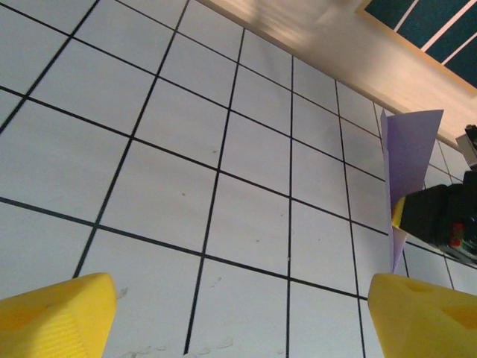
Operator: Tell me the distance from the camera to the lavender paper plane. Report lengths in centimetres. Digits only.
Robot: 31.5
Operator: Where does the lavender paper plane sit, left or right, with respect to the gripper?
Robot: right
